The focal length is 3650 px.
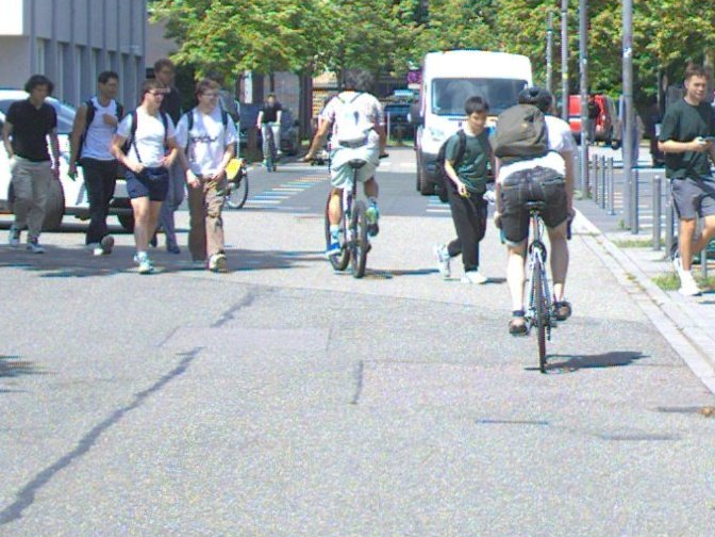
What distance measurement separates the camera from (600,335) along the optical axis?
2529 centimetres

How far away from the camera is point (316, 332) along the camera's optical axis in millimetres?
24916

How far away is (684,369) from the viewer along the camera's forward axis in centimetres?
2236

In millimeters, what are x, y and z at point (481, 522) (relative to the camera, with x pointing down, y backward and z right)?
(941, -13619, 462)

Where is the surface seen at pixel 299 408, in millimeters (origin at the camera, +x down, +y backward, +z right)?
(727, -19136, -301)

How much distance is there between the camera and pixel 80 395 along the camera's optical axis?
19.5 meters

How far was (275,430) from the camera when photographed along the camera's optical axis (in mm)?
17601

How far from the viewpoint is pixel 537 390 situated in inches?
810

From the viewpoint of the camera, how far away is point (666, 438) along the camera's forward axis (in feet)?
57.9

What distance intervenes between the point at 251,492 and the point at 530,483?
1238mm

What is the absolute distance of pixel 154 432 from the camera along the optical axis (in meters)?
17.5

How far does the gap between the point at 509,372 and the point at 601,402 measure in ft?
6.07

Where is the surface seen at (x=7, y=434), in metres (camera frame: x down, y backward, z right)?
(0.77, -17.27, -1.64)

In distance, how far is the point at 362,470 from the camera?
619 inches
